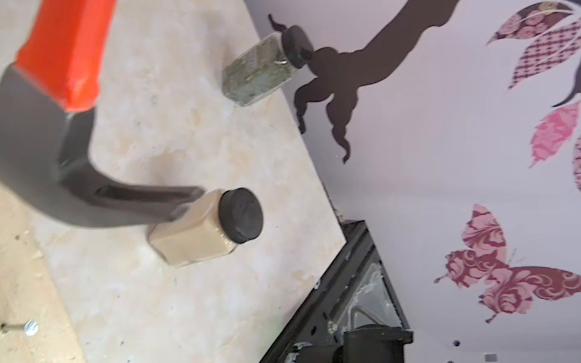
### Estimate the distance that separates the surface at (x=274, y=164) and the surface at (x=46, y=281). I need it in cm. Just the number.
38.0

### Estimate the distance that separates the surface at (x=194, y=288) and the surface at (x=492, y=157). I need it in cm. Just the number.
45.9

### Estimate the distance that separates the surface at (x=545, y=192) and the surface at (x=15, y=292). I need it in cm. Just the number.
65.2

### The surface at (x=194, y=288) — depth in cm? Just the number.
40.6

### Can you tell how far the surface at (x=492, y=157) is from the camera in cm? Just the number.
65.6

